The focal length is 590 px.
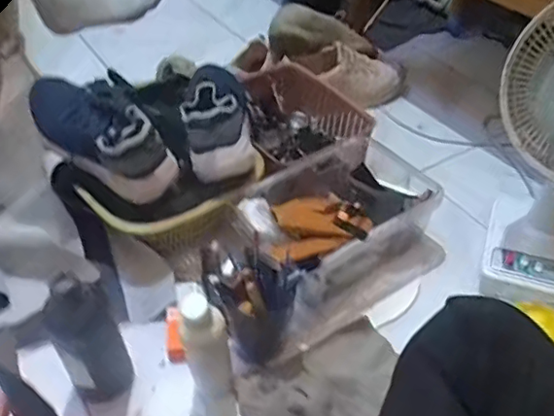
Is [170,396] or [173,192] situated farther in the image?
[173,192]

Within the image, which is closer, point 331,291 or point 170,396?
point 170,396

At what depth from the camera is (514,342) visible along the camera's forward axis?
1.643 ft

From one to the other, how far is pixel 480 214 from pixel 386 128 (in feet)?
0.83

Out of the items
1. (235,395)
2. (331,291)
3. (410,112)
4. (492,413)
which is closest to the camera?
(492,413)

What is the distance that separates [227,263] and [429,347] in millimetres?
241

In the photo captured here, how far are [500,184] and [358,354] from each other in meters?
0.39

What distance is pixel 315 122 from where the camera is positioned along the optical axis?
0.96 m

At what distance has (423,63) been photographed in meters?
1.11

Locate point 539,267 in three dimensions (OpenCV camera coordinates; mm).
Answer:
(327, 74, 734)

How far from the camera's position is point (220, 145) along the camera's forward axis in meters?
0.74

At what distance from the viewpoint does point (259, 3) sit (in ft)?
4.26

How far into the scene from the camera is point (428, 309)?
0.75 m

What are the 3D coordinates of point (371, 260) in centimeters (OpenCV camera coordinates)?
(12.3, 6.9, 77.0)

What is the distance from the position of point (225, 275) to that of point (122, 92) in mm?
367

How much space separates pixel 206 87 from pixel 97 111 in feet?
0.47

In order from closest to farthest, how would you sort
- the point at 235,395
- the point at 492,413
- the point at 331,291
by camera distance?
the point at 492,413
the point at 235,395
the point at 331,291

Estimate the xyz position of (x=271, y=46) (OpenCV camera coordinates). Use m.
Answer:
(-0.009, -0.280, 1.023)

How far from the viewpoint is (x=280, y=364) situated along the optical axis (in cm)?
70.6

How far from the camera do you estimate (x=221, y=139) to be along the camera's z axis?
29.17 inches

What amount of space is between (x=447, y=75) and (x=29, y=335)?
85.7 cm

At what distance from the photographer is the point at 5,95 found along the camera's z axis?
1.03 metres

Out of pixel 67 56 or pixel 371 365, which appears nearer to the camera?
pixel 371 365
